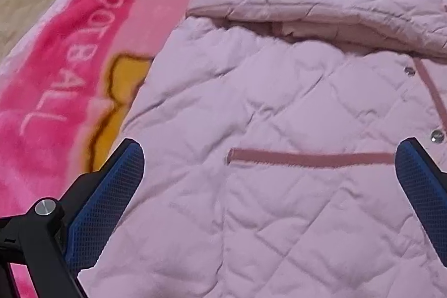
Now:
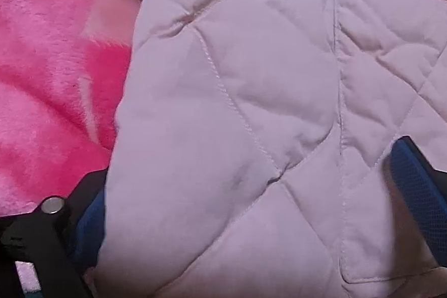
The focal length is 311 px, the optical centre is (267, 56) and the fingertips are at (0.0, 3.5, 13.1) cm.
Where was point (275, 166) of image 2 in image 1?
out of view
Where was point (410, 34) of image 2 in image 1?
[282, 212]
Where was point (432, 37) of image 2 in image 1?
[302, 211]
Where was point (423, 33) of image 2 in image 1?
[294, 209]
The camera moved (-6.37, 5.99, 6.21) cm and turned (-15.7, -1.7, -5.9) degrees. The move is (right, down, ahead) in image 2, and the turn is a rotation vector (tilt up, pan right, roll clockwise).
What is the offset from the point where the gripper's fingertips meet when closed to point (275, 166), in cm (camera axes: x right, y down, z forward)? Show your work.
Match in image 1: out of view, so can't triangulate
Estimated depth ~ 10.3 cm
Right of the camera ~ 0.3 cm
Down from the camera ~ 3.8 cm
From the fingertips = (right, down, depth) - fingertips = (0.3, 3.8, 10.3) - (0.0, 3.5, 13.1) = (0.3, 0.3, -2.8) cm
Between the fingers? maybe
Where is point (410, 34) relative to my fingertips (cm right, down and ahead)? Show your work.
Match in image 1: (282, 212)
Lens distortion: too large to triangulate
Estimated depth ~ 14.4 cm
Right of the camera ~ 7.2 cm
Down from the camera ~ -1.1 cm
From the fingertips = (right, down, depth) - fingertips = (7.2, -1.1, 14.4) - (0.0, 3.5, 13.1) = (7.2, -4.6, 1.3) cm
Between the fingers? no
